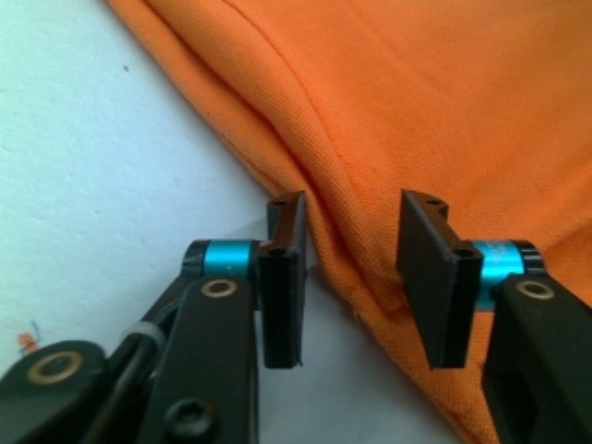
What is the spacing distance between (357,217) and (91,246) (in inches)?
2.71

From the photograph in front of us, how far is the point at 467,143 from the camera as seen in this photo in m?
0.140

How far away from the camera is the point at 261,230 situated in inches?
4.53

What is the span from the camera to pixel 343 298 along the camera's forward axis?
0.099 metres

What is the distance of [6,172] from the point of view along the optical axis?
4.41 inches

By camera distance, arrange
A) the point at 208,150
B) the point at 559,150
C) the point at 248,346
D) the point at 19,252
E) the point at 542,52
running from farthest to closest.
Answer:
the point at 542,52, the point at 559,150, the point at 208,150, the point at 19,252, the point at 248,346

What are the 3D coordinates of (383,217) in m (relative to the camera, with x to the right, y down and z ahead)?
(0.024, -0.001, 0.106)

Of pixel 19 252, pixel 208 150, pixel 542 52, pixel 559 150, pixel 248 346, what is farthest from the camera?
pixel 542 52

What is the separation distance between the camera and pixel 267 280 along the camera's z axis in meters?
0.074

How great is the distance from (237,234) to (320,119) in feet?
0.130

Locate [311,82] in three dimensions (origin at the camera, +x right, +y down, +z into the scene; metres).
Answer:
(0.005, -0.045, 0.130)

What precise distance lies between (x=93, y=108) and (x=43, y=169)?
0.026 m

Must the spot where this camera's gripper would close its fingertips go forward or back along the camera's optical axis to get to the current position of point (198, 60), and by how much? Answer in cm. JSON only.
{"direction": "forward", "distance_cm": 2.3}

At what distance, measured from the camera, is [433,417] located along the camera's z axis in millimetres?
97

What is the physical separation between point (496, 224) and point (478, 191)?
0.014m

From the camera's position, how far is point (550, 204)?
0.131 metres

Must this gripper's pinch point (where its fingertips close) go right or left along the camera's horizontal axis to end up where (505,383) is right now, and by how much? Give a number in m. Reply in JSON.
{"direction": "right", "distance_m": 0.021}

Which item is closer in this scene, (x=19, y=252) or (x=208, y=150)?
(x=19, y=252)

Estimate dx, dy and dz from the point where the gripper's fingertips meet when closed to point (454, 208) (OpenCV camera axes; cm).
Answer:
(3.3, -1.2, 0.8)

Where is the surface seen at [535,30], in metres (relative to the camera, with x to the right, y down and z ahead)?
(0.117, -0.094, 0.188)

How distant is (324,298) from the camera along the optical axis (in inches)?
3.88

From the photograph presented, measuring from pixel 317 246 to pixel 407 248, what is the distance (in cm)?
2.2

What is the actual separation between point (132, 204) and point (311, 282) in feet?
0.180

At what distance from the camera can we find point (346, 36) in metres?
0.156

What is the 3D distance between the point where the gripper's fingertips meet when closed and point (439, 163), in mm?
44

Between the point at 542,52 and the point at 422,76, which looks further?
the point at 542,52

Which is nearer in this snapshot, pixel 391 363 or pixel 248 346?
pixel 248 346
